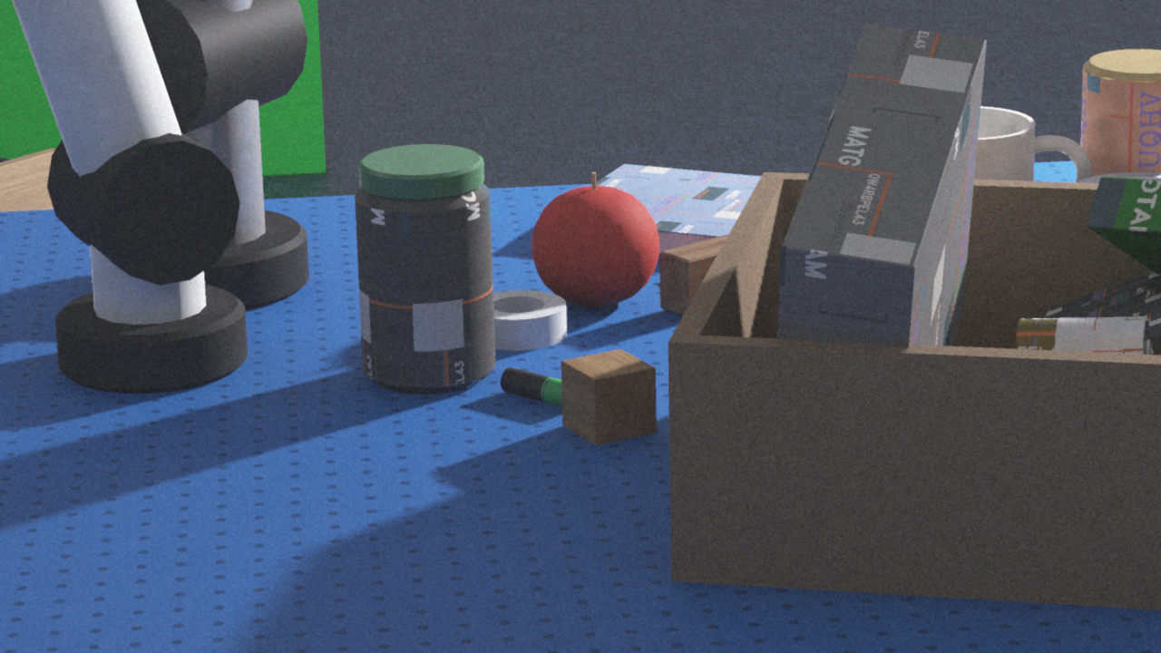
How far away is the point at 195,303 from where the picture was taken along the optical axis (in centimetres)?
182.8

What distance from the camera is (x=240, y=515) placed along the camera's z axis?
1.624 metres

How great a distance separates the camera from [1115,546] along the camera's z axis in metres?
1.476

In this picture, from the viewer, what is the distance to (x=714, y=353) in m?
1.487

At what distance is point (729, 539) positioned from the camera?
59.62 inches

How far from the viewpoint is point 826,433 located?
1.488 meters

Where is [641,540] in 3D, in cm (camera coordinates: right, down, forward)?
(3.0, 10.6, 158.0)

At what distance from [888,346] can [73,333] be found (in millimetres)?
543

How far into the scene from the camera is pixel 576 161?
4.770 meters

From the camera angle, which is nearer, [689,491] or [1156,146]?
[689,491]

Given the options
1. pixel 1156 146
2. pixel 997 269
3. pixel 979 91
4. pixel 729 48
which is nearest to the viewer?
pixel 979 91

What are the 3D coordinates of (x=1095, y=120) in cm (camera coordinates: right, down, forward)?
(32.6, -13.1, 203.0)

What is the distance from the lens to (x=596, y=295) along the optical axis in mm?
1914

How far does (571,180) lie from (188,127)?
278.0 centimetres

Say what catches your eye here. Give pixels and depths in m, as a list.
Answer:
- battery (531, 385): 1.774 m

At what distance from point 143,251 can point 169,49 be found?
166mm

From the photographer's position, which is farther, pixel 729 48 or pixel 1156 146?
pixel 729 48

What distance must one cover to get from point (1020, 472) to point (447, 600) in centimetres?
27.5
